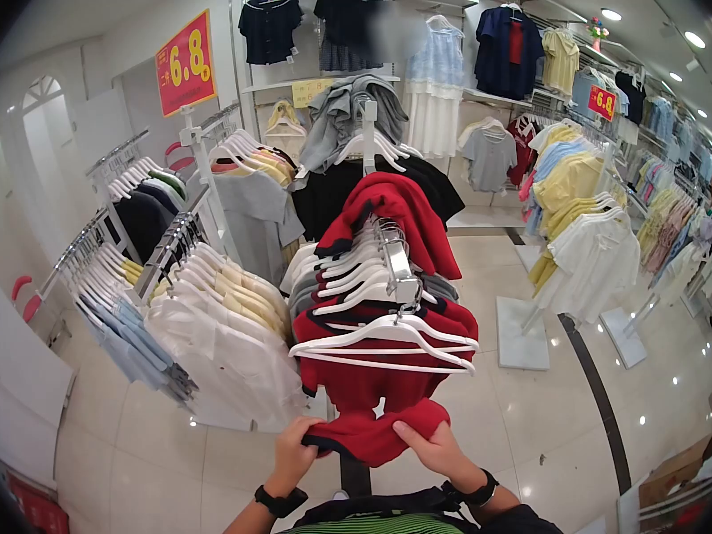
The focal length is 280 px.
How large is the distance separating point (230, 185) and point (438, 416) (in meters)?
0.841

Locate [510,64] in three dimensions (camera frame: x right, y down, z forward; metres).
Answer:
(1.142, -1.497, 1.388)

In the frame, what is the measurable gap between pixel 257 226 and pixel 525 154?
2184 mm

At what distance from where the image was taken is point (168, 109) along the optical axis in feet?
1.702

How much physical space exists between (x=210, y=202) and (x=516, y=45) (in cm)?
211.4

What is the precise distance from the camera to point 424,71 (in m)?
1.534

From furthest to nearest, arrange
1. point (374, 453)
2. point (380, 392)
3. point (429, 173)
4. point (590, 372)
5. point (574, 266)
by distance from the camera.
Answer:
1. point (590, 372)
2. point (574, 266)
3. point (380, 392)
4. point (429, 173)
5. point (374, 453)

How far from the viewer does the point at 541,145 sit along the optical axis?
1640mm

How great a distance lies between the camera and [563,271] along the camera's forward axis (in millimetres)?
996

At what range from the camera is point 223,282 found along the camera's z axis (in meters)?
0.592

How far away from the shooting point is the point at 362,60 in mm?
1514

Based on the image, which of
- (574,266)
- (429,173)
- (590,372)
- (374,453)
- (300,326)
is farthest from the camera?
(590,372)

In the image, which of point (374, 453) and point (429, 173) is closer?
point (374, 453)

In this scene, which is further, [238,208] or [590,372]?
[590,372]

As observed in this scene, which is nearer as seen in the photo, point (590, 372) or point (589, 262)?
point (589, 262)

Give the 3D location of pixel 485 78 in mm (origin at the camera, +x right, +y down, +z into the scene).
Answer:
(997, -1463, 1595)

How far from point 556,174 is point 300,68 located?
201.3 cm

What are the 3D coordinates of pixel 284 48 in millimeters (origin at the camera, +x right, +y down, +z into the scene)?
(-505, -1495, 1410)

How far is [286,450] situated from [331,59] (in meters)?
2.003

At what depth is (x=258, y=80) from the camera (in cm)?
182.3

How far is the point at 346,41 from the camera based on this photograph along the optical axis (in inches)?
55.01

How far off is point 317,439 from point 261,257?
724 millimetres

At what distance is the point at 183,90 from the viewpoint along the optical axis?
0.451m
